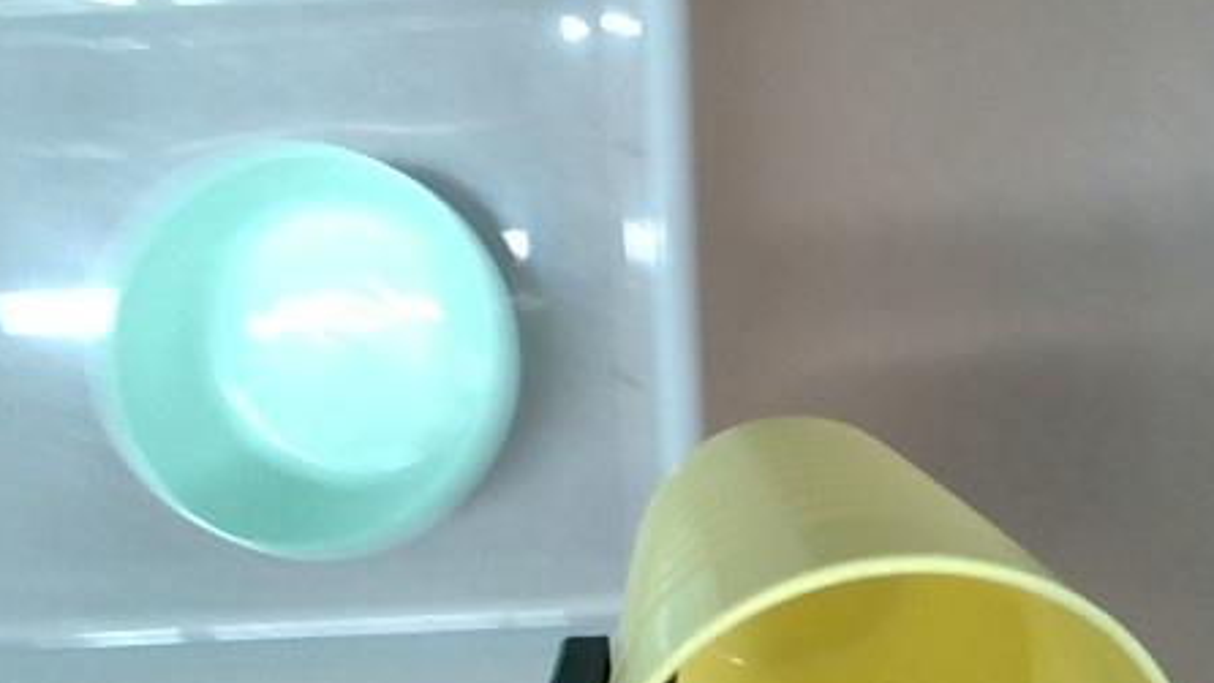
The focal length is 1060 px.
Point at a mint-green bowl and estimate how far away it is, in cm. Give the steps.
Pixel: (311, 365)
Endpoints: (281, 554), (345, 151)
Size in pixels = √((345 − 281)² + (554 − 151)²) = 408 px
Physical size ≈ 13.0 cm
Depth = focal length × physical size / size in pixels = 1060 × 13.0 / 408 = 33.8 cm
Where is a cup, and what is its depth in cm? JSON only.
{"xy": [850, 629], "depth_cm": 21.8}
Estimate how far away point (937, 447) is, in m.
0.36
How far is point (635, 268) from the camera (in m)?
0.35
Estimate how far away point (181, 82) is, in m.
0.34
